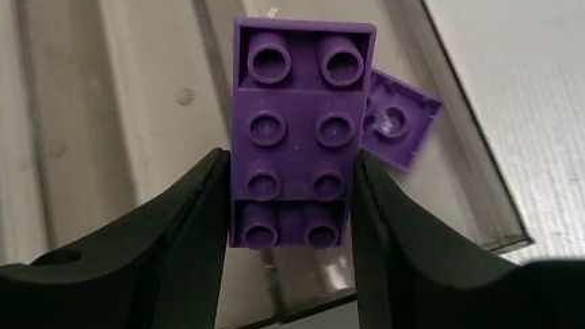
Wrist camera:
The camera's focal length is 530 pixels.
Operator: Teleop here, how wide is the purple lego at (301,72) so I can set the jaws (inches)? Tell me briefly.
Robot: 1.2 in wide.
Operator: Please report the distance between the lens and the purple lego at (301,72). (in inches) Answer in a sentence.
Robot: The camera is 4.9 in from the purple lego at (301,72).
